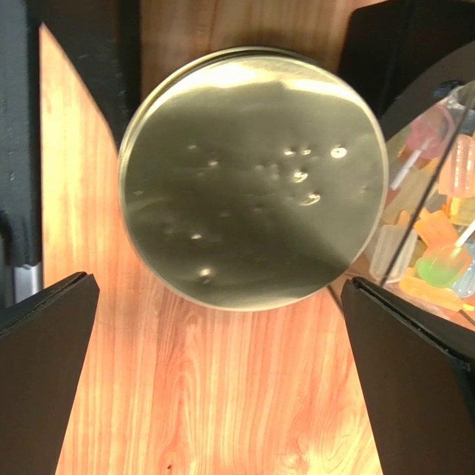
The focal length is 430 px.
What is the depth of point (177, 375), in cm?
23.5
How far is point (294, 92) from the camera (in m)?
0.12
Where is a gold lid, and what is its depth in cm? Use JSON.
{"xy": [254, 177], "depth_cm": 12.7}
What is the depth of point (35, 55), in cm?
17.2
